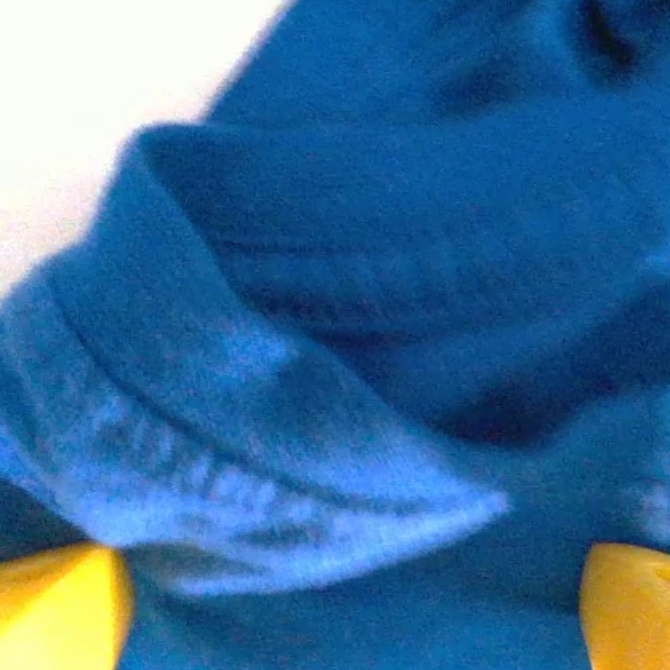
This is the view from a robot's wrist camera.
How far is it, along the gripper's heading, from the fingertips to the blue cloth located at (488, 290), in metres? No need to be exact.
Roughly 0.01 metres ahead of the tips.

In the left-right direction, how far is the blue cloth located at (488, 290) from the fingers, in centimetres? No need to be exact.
2 centimetres to the right, approximately.

